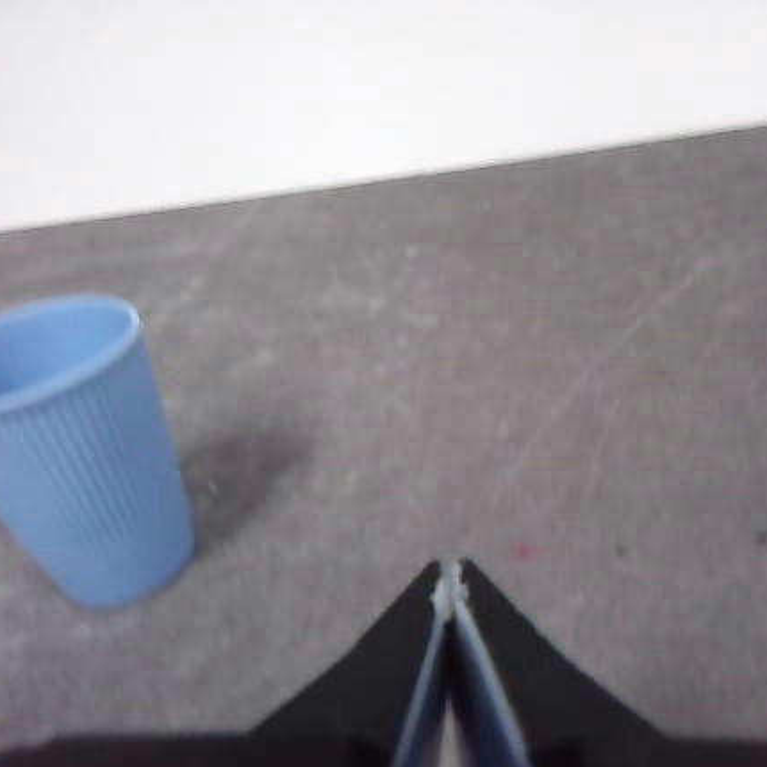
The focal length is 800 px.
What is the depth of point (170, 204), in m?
0.773
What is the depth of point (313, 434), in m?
0.408
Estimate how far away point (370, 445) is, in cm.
39.2
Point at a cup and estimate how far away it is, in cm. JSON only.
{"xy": [57, 446], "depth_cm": 25.7}
